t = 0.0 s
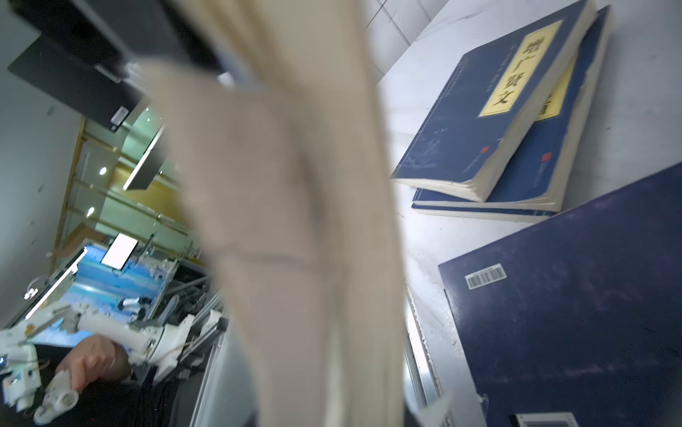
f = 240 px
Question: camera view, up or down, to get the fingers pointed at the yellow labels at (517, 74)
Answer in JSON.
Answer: {"value": "up"}

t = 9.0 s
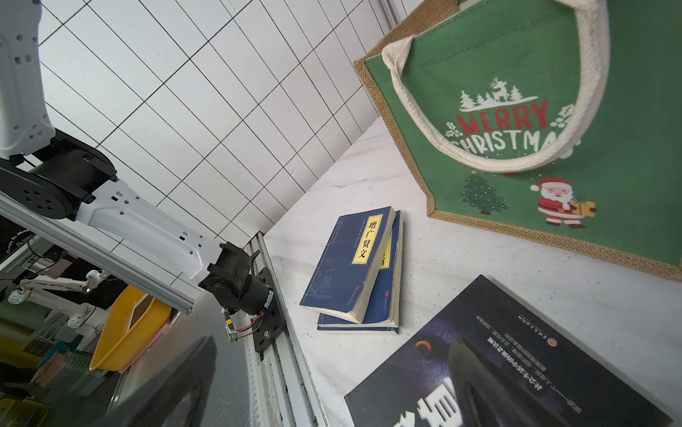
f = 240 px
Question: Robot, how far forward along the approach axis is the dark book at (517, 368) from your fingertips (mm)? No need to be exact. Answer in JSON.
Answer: {"value_mm": 71}

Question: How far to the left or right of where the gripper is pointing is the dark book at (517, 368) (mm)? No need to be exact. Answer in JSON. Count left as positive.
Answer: {"left_mm": -165}

